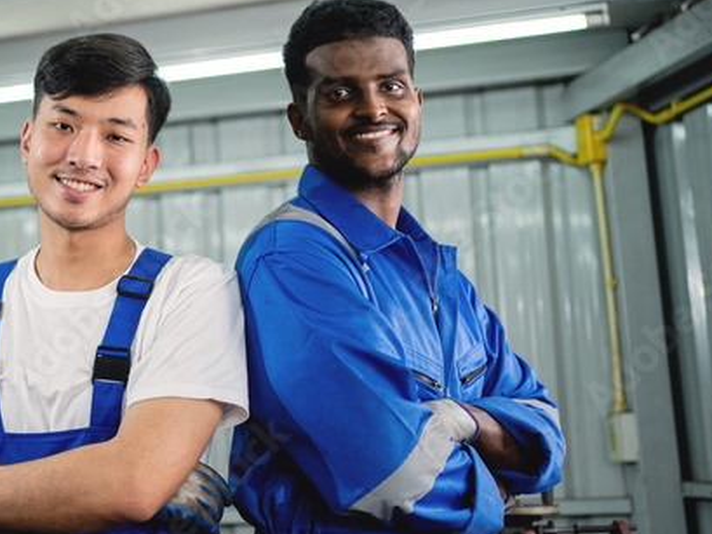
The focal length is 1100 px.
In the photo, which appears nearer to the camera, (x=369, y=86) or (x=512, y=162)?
(x=369, y=86)

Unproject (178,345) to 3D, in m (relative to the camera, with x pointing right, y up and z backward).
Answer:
(-0.31, -0.13, -1.89)

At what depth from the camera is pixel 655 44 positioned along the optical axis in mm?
5253

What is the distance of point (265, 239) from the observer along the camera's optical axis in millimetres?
2248

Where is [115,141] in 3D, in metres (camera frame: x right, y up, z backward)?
(-0.46, 0.24, -2.06)

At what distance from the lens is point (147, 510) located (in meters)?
1.75

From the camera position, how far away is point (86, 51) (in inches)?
80.1

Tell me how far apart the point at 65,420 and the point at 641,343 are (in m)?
4.45

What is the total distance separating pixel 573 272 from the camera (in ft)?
19.9

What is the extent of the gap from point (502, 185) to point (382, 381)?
4228 millimetres

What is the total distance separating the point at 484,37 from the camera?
5126 millimetres

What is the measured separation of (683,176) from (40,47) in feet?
11.0

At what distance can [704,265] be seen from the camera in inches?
220

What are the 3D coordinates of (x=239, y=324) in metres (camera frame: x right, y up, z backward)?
(-0.22, -0.11, -2.02)

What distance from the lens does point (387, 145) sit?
240cm

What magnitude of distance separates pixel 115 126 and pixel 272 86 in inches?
162

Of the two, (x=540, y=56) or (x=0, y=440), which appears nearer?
(x=0, y=440)

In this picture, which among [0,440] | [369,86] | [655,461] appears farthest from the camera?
[655,461]

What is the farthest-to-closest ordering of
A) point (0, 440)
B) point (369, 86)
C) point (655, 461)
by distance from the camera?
point (655, 461), point (369, 86), point (0, 440)

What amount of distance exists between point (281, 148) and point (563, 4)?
1942mm

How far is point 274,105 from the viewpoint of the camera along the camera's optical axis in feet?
20.2

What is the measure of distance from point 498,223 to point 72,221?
4309 mm

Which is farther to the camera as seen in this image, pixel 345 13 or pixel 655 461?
pixel 655 461
